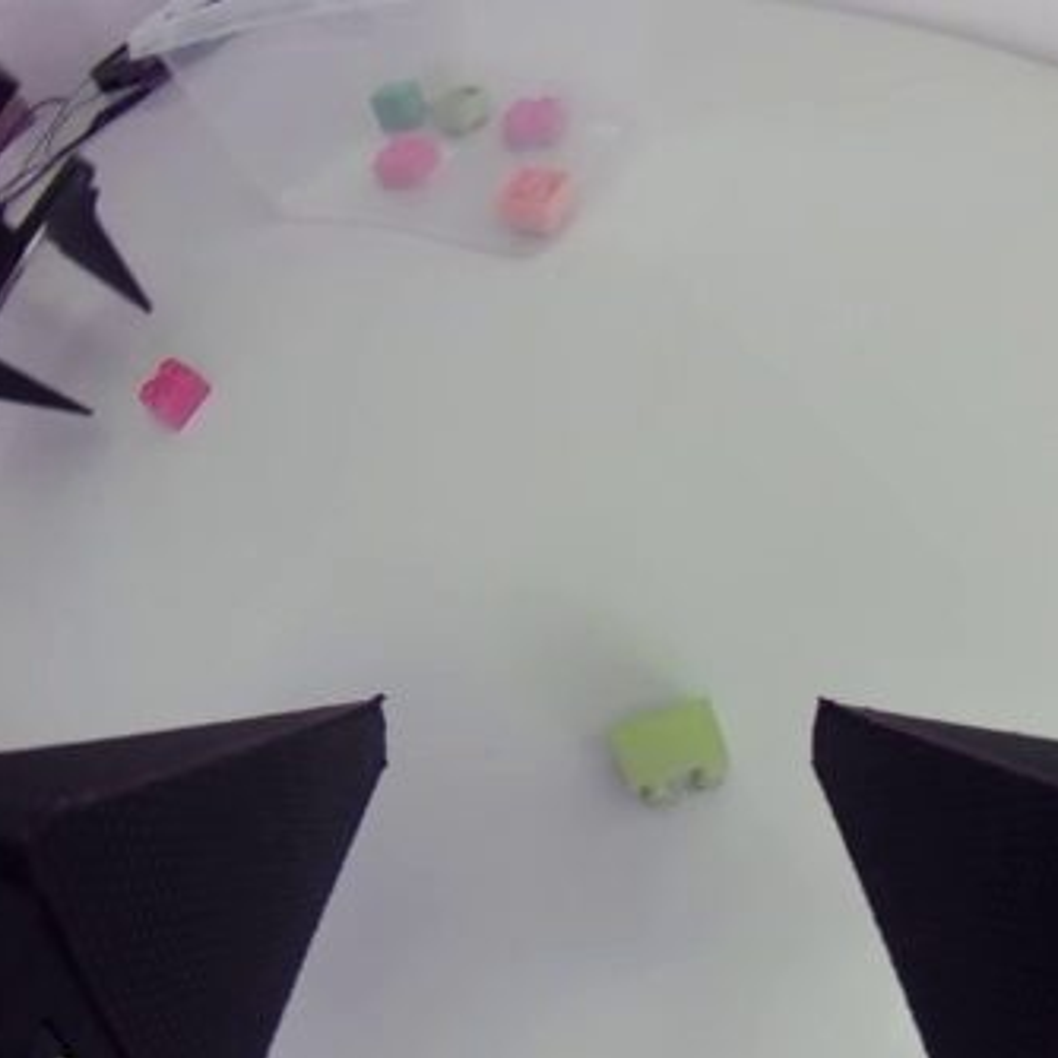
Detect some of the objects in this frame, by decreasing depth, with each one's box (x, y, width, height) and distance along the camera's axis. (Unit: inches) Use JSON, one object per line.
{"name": "pink toy block", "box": [374, 133, 69, 57], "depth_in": 13.6}
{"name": "pink toy block", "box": [497, 168, 80, 70], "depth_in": 13.6}
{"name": "pink toy block", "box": [139, 358, 73, 73], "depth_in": 13.4}
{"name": "pink toy block", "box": [504, 95, 63, 57], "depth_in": 12.7}
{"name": "clear plastic bag", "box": [165, 0, 484, 257], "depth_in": 11.9}
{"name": "teal toy block", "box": [371, 82, 60, 51], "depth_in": 11.6}
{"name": "teal toy block", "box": [431, 86, 63, 50], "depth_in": 11.3}
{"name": "light green toy block", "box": [611, 700, 121, 108], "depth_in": 7.9}

